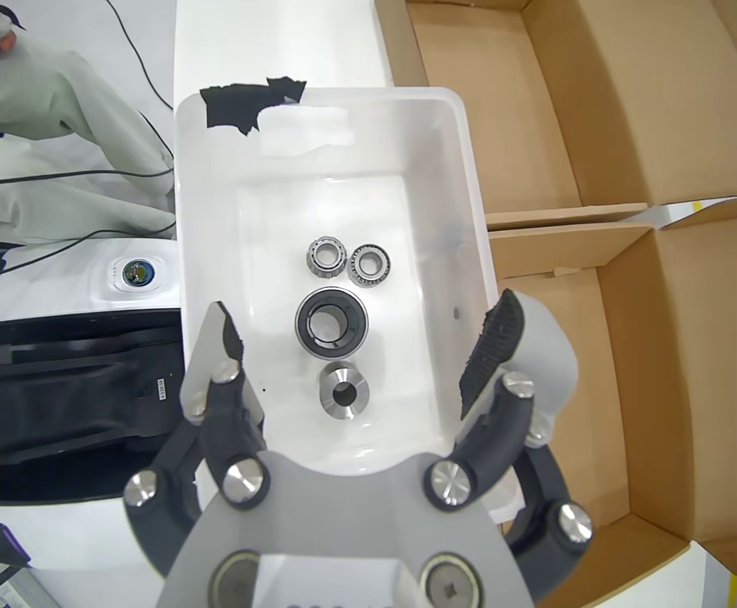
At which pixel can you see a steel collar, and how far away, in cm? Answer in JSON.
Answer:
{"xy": [344, 394], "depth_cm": 20.7}

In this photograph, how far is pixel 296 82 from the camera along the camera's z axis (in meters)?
0.170

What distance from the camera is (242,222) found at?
259mm

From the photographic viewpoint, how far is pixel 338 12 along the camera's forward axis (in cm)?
29.8

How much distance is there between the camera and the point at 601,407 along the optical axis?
0.274 metres

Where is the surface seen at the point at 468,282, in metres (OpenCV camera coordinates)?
(0.081, -0.007, 0.199)

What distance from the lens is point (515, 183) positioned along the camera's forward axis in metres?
0.293

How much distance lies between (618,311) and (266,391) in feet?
1.197

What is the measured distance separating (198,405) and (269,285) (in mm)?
182

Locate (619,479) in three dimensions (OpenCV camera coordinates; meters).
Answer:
(0.287, 0.205, 0.267)

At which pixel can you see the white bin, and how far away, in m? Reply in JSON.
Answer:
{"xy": [443, 190], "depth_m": 0.218}

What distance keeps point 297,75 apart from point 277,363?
297 mm

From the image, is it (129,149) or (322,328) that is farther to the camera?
(129,149)

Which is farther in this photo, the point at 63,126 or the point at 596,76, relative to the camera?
the point at 63,126

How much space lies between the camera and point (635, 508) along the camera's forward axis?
25.8cm

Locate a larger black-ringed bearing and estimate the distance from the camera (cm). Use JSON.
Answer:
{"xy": [331, 328], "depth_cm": 20.8}

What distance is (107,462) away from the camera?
46.1cm

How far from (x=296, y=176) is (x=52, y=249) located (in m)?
0.500

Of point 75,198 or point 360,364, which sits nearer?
point 360,364

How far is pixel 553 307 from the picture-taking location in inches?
11.12
